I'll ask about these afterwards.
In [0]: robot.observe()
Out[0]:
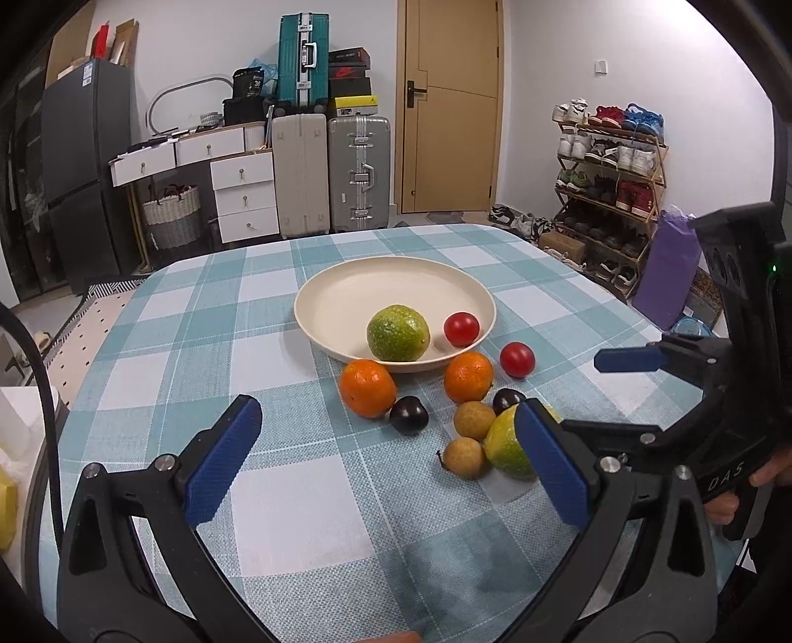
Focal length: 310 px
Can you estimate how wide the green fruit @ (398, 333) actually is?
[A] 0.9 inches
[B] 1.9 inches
[B]

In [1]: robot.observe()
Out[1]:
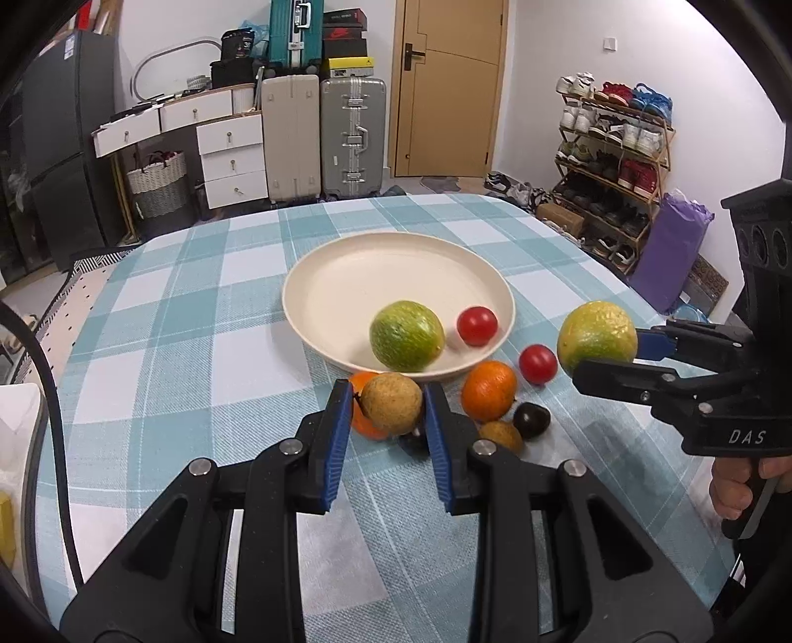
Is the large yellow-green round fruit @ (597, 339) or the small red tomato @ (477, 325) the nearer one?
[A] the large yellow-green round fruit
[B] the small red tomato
[A]

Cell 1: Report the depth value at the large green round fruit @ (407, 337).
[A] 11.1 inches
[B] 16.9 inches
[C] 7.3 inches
[C]

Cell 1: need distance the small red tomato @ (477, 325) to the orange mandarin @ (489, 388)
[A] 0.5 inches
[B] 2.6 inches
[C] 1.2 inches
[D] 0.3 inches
[B]

